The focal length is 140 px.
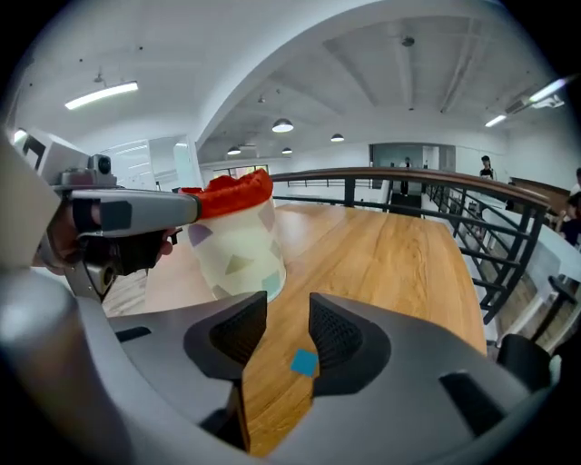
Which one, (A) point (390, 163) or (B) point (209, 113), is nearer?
(B) point (209, 113)

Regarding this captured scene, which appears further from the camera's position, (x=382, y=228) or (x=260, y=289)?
(x=382, y=228)

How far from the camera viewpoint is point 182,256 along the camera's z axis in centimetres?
47.6

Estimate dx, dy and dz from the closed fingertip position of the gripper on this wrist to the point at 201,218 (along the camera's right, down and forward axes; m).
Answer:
(-0.101, -0.066, 0.054)

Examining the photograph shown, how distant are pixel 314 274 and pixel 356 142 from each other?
7.055 meters

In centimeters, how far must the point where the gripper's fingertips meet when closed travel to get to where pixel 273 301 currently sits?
18.9

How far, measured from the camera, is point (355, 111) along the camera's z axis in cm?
428.3

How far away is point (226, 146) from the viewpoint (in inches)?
213.33

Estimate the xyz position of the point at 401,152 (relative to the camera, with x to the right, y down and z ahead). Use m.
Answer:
(4.853, -3.235, 4.334)

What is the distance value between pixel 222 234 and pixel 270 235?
3.19 inches

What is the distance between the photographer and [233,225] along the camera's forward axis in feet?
0.615

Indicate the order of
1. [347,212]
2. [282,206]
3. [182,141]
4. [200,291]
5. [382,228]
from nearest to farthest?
1. [200,291]
2. [382,228]
3. [347,212]
4. [282,206]
5. [182,141]

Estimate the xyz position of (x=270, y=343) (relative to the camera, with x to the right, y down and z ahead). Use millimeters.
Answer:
(-25, 185, 183)

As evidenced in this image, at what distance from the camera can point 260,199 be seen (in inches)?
7.38

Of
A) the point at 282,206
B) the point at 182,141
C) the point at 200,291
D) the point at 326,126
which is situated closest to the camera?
the point at 200,291

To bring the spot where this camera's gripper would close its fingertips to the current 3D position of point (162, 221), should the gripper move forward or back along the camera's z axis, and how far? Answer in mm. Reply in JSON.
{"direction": "back", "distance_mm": 22}

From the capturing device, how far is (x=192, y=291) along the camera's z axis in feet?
0.981

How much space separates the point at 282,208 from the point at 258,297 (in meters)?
0.899

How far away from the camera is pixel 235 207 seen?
0.167 metres

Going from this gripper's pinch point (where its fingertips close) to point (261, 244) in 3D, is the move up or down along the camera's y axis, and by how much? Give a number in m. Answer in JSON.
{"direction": "up", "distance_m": 0.027}

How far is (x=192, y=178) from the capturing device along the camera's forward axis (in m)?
2.980

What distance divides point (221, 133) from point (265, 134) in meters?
2.176

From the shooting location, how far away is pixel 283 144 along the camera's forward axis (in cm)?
701.5

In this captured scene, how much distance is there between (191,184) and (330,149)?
20.745 feet

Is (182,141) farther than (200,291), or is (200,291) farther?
(182,141)

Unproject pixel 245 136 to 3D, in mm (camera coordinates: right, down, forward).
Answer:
(-1916, -4337, 5628)

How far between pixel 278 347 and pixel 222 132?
7125 millimetres
